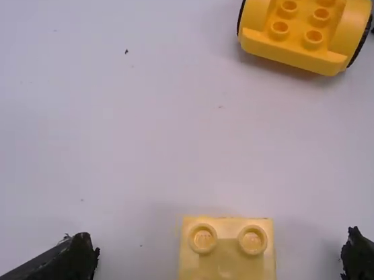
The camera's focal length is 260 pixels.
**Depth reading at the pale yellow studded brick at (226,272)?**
3.3 inches

